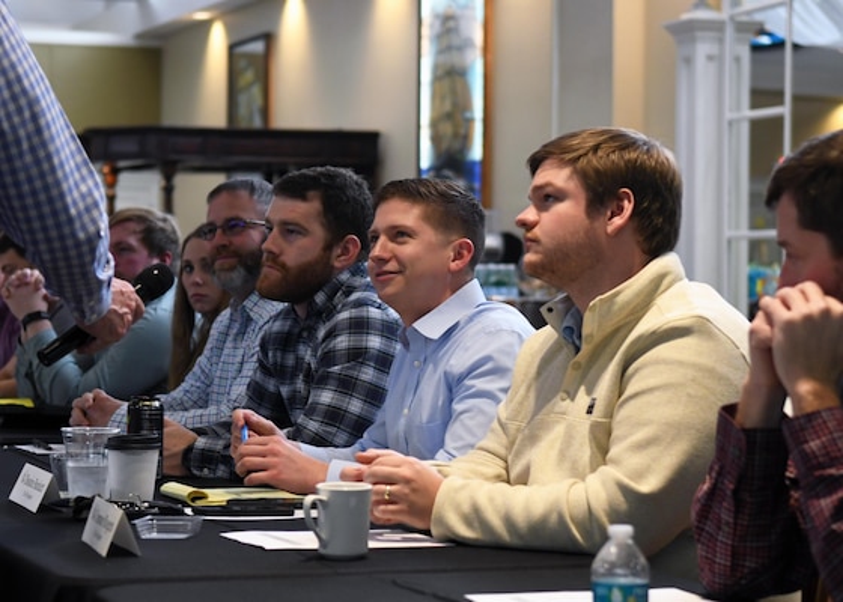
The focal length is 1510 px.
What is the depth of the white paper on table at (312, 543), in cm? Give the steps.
Opposite edges: (221, 534), (452, 544)
Real size: about 34.5 cm
Size in the image = sqrt((452 - 221)^2 + (544 - 534)^2) = 231 px
Depth = focal length * real size / size in the image = 1510 * 34.5 / 231 = 225.5 cm
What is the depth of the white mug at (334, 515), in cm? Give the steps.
Opposite edges: (337, 481), (337, 558)
Real size: about 10.6 cm
Size in the image = 558 - 481 = 77 px
Depth = focal length * real size / size in the image = 1510 * 10.6 / 77 = 207.9 cm
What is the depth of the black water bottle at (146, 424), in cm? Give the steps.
Opposite edges: (158, 397), (157, 476)
Real size: about 15.5 cm
Size in the image = sqrt((158 - 157)^2 + (476 - 397)^2) = 79 px
Depth = focal length * real size / size in the image = 1510 * 15.5 / 79 = 296.3 cm
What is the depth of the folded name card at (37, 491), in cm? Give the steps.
Opposite edges: (17, 478), (59, 498)
Real size: about 8.2 cm
Size in the image = sqrt((59 - 17)^2 + (498 - 478)^2) = 47 px
Depth = focal length * real size / size in the image = 1510 * 8.2 / 47 = 263.4 cm
